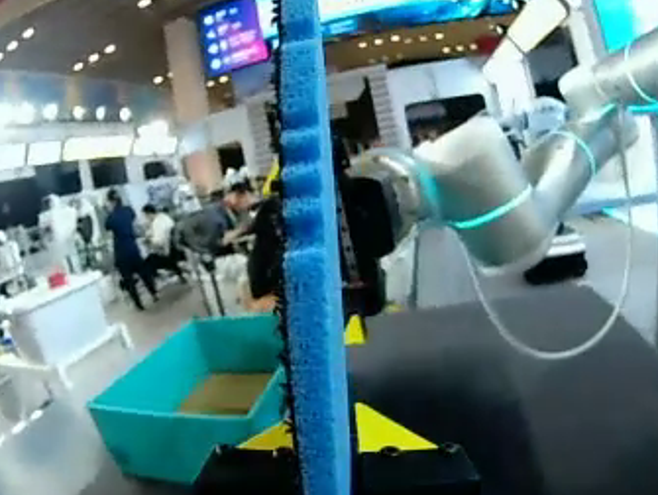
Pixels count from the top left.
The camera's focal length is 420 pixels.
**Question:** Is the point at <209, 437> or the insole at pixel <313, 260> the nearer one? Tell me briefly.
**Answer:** Going with the insole at pixel <313, 260>.

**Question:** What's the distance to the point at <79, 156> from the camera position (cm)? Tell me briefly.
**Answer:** About 584.4 cm.

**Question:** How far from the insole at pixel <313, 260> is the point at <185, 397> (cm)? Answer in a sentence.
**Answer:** That's roughly 86.0 cm.

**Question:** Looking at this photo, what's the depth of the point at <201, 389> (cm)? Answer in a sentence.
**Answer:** I'd say 82.7 cm.

